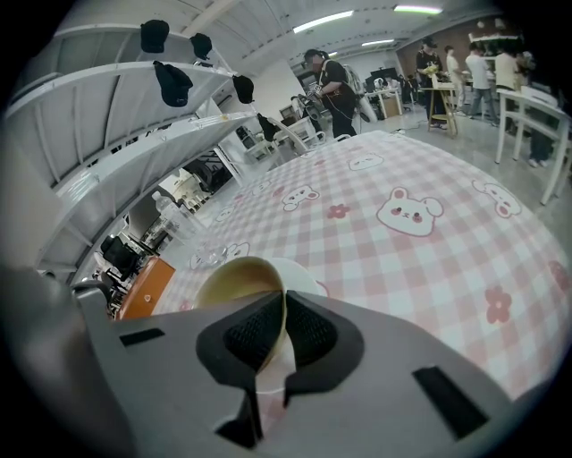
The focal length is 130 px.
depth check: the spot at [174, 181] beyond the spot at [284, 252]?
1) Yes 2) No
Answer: 1
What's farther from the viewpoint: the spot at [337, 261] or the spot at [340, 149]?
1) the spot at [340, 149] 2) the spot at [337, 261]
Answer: 1
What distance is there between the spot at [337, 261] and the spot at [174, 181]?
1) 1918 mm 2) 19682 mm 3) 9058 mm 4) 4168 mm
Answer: 4
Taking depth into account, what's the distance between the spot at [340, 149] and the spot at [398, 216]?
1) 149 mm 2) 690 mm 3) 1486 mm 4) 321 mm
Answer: 4
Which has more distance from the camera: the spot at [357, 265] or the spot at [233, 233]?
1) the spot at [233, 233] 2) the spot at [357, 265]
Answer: 1
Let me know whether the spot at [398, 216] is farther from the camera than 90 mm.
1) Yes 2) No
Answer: 1
